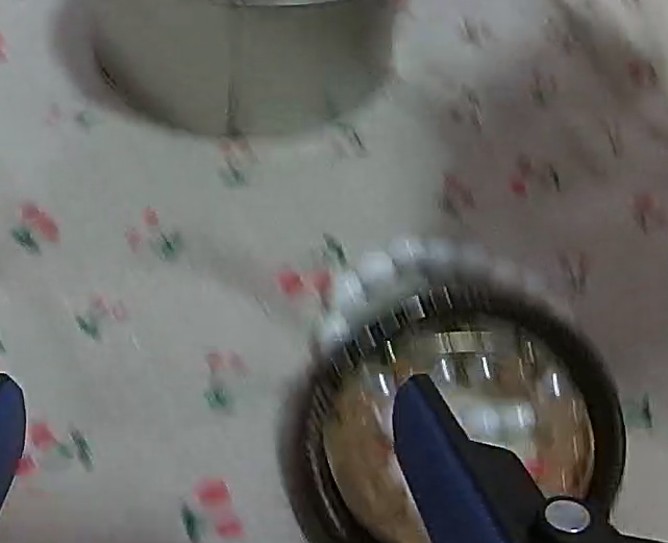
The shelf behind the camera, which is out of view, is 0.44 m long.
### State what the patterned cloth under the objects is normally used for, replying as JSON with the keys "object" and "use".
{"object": "patterned cloth", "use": "covering and protecting or decorating a surface"}

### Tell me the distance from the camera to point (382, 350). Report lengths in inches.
5.9 in.

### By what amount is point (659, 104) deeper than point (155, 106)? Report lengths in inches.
1.6 in.

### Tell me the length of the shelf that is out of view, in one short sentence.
The shelf is 0.44 m long.

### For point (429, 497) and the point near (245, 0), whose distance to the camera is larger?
The point near (245, 0).

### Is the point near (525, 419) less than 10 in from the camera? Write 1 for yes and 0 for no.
1

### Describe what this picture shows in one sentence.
A gripper with dark blue fingers is over a shiny round object with a dark rim and white bead-like shapes along its edge, on a pale cloth with a red and green floral pattern, with a pale cylindrical object at the top.

